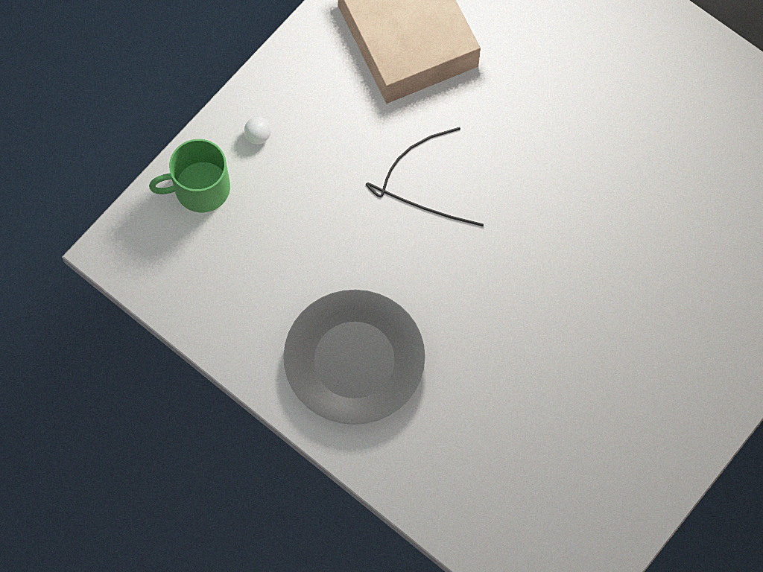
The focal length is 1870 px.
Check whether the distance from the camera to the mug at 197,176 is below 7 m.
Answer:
Yes.
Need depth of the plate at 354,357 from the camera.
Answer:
2.83 m.
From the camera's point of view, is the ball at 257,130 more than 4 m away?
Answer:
No.
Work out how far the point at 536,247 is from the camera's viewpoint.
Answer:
2.89 m.
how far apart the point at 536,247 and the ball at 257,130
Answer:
0.47 m.
